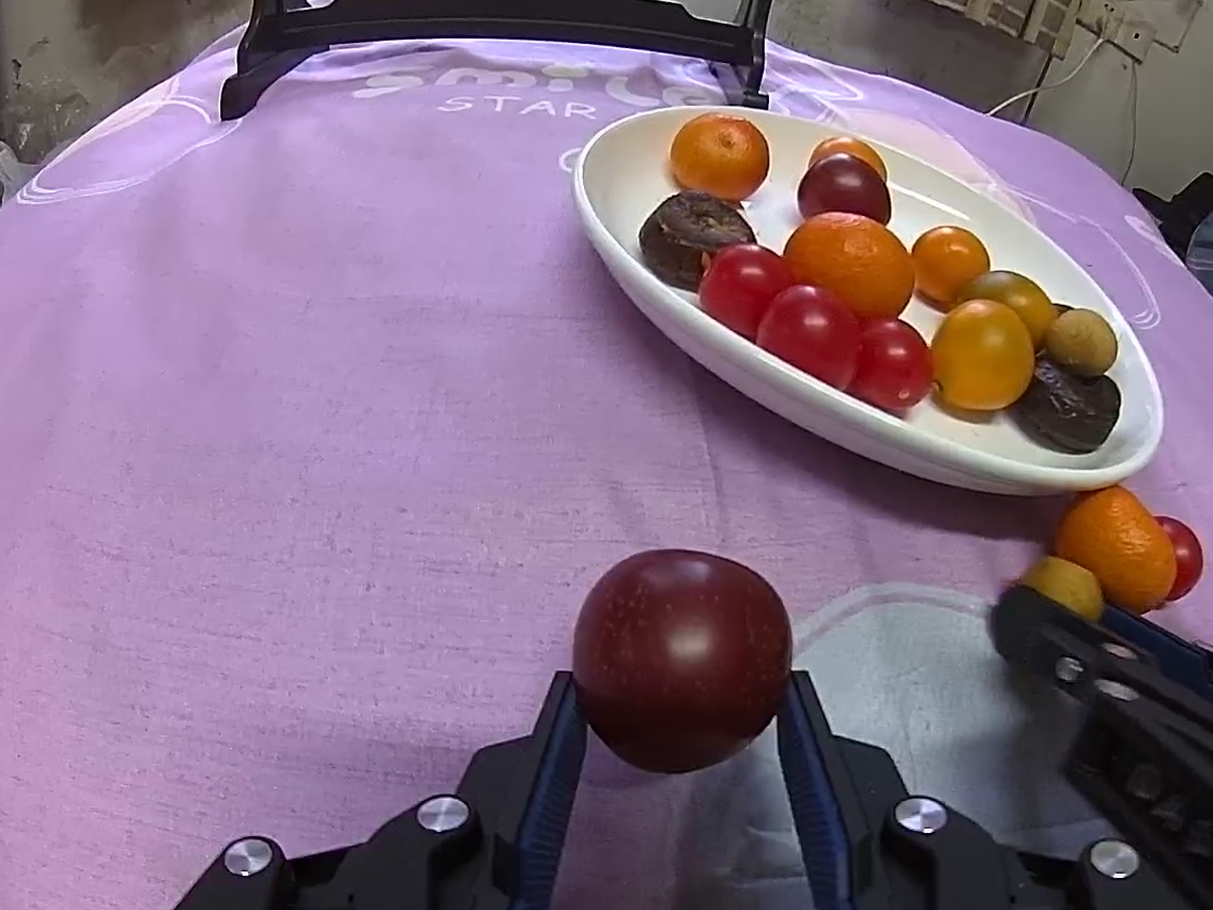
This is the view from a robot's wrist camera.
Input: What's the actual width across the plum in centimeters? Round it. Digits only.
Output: 4
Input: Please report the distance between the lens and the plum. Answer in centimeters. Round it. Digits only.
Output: 10
